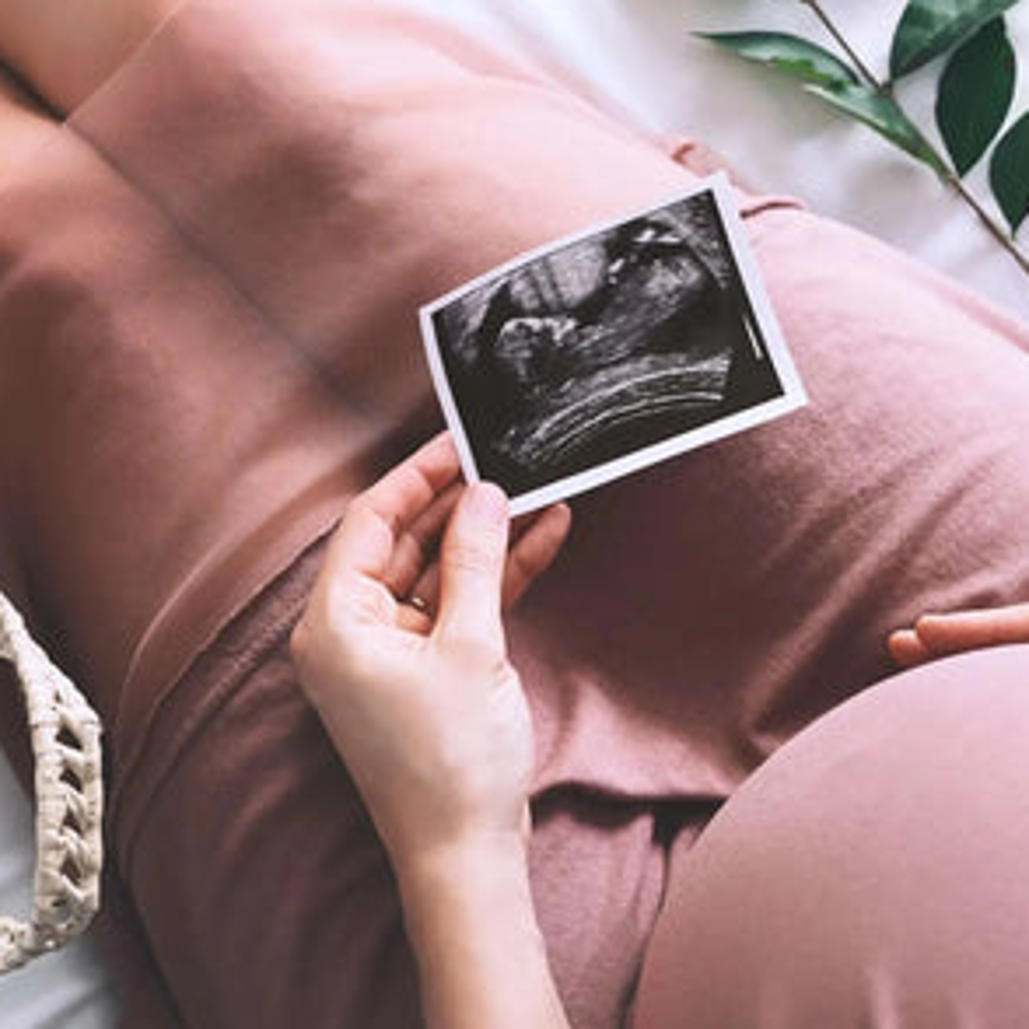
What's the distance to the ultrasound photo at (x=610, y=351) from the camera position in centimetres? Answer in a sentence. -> I'd estimate 91.1 cm.
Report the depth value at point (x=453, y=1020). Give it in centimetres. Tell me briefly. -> Close to 81.9 cm.
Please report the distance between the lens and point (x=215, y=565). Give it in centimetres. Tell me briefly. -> Roughly 89.3 cm.
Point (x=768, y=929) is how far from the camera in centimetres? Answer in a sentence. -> Point (x=768, y=929) sits about 80.4 cm away.
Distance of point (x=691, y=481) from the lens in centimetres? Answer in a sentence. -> I'd estimate 89.8 cm.
